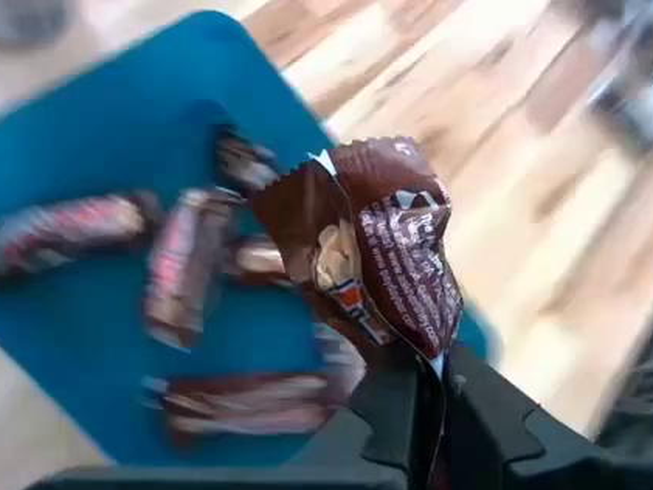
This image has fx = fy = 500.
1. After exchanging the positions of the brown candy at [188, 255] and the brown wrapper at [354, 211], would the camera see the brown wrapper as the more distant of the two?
yes
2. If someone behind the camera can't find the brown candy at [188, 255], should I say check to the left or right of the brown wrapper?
left
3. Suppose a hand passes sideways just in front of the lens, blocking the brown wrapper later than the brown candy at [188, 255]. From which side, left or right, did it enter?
left
